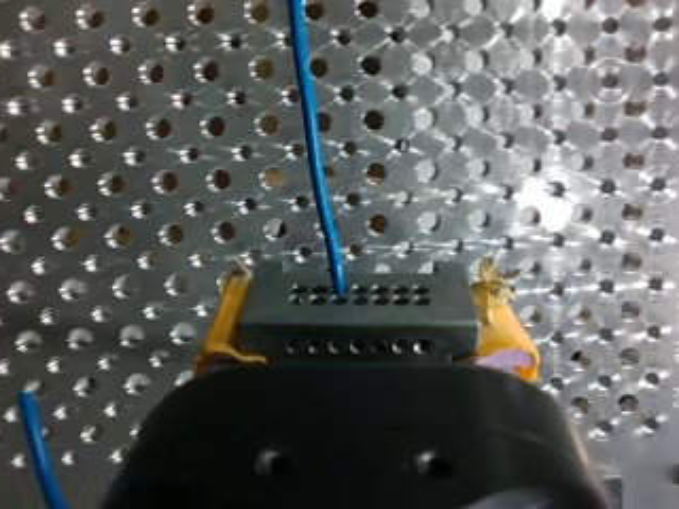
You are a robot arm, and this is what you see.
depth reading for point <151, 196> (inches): 10.0
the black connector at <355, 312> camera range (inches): 4.4
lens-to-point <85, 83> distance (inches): 9.7
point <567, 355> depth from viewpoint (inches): 10.7
